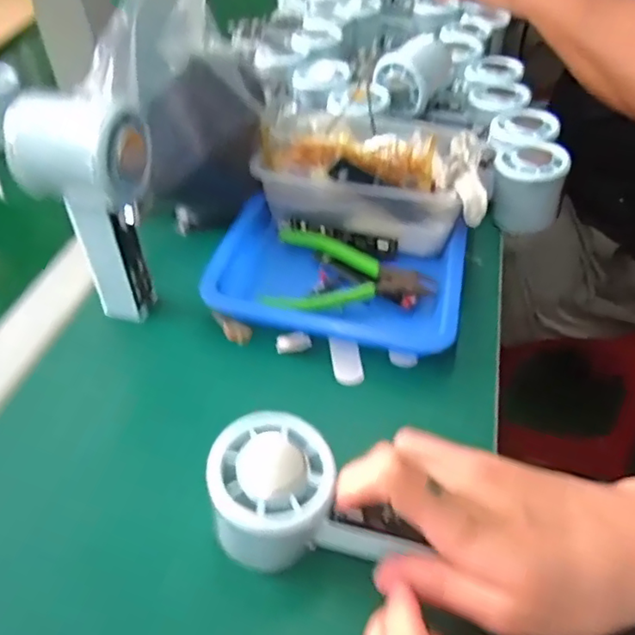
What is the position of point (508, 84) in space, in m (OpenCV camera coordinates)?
(0.184, -0.224, 0.553)

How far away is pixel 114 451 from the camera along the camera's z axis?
36.7 cm

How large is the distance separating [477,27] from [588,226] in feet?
0.886

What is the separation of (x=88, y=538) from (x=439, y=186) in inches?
12.96

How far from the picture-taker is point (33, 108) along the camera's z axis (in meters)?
0.324

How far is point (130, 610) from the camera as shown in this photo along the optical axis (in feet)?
1.020

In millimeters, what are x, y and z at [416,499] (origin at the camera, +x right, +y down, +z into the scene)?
(41, 75, 236)

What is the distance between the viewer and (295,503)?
0.254 metres

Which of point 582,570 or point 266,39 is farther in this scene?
point 266,39

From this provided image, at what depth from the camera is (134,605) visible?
0.314m

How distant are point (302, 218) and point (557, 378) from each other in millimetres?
905

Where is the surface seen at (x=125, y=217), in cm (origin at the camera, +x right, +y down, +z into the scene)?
(-11.7, -6.1, 35.7)

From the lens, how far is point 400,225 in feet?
1.431

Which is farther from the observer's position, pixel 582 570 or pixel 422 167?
pixel 422 167

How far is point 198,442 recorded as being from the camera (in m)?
0.379

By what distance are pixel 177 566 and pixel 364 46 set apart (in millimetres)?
589

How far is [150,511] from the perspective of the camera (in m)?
0.352

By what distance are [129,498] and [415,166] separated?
292 mm

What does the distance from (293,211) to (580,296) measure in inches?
17.48

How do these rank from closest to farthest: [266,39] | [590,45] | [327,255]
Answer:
[327,255] → [590,45] → [266,39]

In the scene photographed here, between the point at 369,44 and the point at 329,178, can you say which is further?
the point at 369,44

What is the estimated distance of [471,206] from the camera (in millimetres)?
402

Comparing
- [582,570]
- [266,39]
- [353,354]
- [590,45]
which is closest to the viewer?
[582,570]
